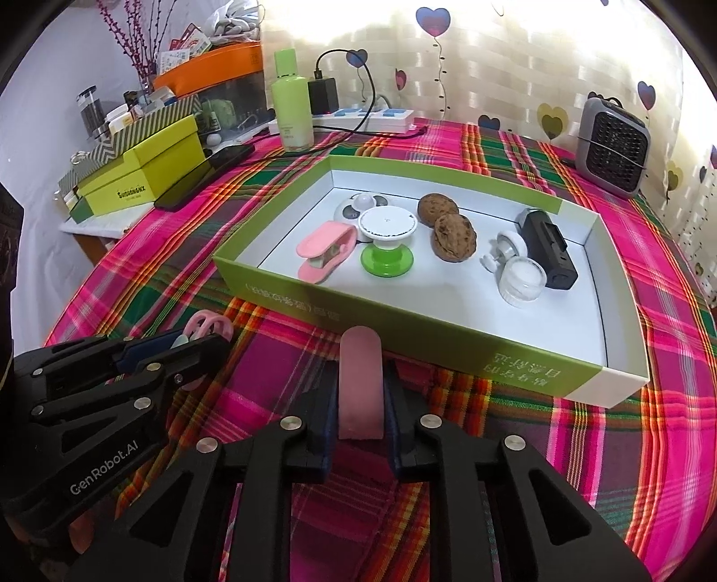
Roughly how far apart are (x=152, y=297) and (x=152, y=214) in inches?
7.29

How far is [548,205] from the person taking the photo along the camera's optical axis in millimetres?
166

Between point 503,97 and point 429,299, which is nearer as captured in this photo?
point 429,299

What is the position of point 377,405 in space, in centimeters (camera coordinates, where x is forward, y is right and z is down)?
(9.9, 0.8, 4.0)

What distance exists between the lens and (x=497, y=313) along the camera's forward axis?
14.2 centimetres

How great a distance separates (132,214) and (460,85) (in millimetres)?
601

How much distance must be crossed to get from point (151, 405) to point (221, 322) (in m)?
0.073

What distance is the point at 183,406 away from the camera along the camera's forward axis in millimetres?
122

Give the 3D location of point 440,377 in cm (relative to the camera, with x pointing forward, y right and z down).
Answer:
(12.3, 4.0, 3.6)

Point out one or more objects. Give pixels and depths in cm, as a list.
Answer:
- green box (403, 313): 10.5 cm
- pink slab (360, 384): 10.3 cm

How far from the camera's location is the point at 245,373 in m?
0.134

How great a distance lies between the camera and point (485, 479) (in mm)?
63

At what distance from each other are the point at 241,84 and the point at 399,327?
23.34 inches

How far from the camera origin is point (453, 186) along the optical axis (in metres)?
0.195

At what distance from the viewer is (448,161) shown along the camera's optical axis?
0.893 ft

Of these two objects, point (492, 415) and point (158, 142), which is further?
point (158, 142)

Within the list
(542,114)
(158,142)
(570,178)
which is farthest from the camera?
(542,114)

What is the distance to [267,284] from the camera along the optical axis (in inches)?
5.21
